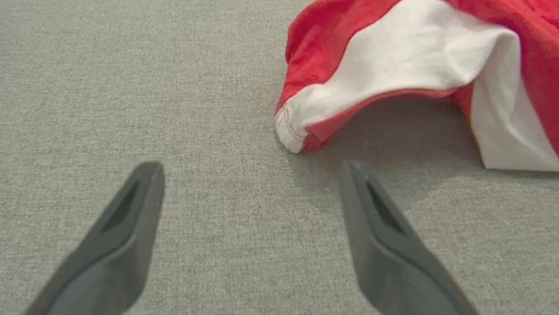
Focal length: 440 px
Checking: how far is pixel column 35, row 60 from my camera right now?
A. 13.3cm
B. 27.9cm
B
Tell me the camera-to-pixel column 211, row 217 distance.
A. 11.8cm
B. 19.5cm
B
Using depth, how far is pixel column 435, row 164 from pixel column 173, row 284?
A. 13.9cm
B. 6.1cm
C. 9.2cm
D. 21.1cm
A
